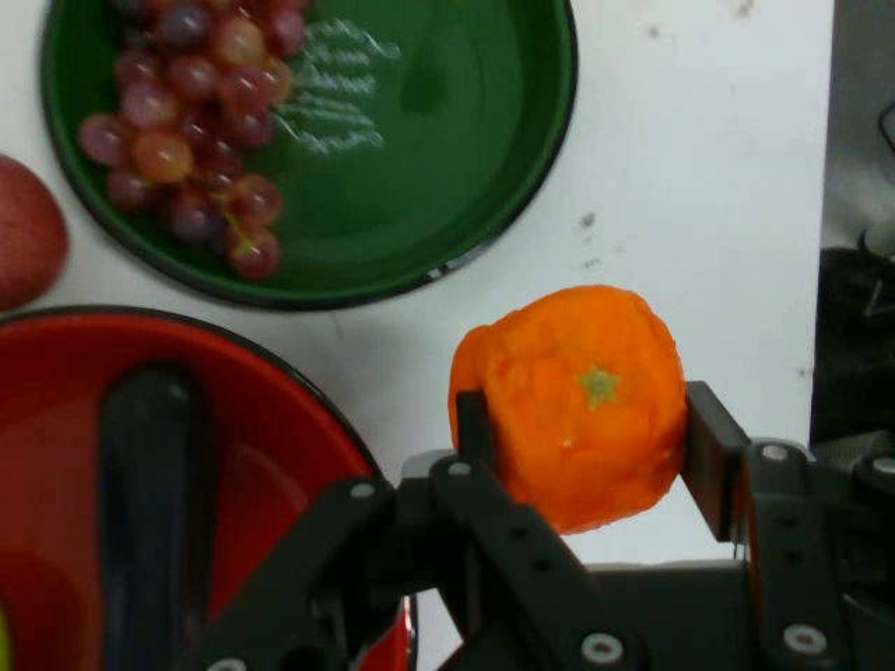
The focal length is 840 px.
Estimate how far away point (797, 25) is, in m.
0.40
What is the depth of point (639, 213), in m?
0.38
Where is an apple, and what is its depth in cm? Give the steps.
Position in the image: (25, 231)
Endpoints: (34, 174), (34, 299)
Size in the image = 299 − 174 = 125 px
Real size ≈ 5.0 cm
Distance from the camera = focal length × real size / size in the image = 840 × 5.0 / 125 = 33.6 cm
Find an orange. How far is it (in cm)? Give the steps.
Position in the image: (572, 406)
Endpoints: (531, 304), (611, 522)
Size in the image = √((611 − 531)² + (522 − 304)²) = 232 px
Real size ≈ 5.2 cm
Distance from the camera = focal length × real size / size in the image = 840 × 5.2 / 232 = 18.8 cm
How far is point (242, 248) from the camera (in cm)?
33.4
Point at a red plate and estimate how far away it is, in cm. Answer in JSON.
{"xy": [280, 421], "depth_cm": 33.8}
